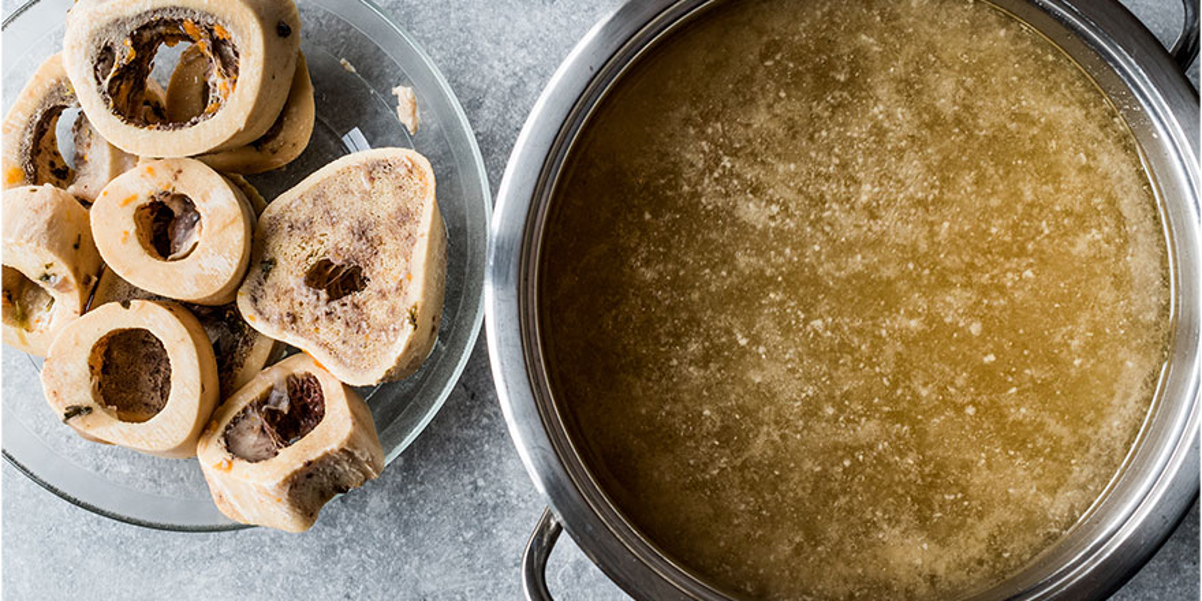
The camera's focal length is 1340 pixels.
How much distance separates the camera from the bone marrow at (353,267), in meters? That's 0.371 m.
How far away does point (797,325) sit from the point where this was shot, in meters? Close to 0.344 m.
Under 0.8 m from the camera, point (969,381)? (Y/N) Y.
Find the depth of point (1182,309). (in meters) Looks like 0.354 m.
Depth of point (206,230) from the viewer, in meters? Roughly 0.360 m.
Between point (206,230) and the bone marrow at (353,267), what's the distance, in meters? 0.040 m or so.
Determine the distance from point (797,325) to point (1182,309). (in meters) 0.103 m or so.
